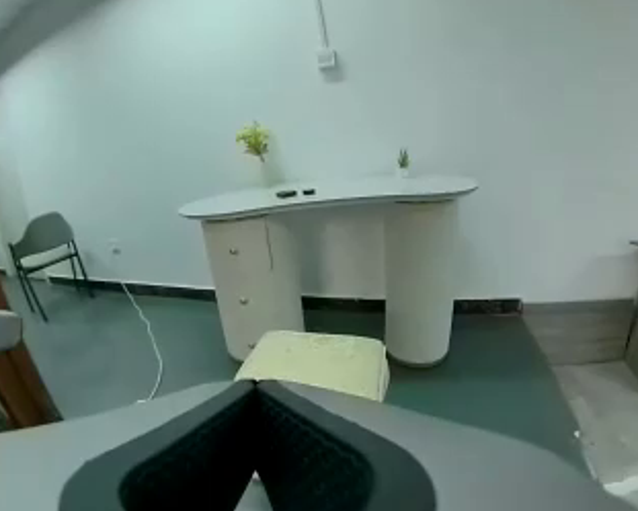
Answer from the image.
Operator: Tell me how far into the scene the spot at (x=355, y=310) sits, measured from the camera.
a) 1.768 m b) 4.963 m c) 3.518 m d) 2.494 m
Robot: a
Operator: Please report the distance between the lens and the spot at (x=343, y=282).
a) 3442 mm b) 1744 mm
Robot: b
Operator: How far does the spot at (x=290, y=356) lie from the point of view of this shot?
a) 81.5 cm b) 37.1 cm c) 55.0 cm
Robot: a
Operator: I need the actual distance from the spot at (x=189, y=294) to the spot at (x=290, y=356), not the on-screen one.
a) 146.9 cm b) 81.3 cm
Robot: a
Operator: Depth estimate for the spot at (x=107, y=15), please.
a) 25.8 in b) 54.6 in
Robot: b
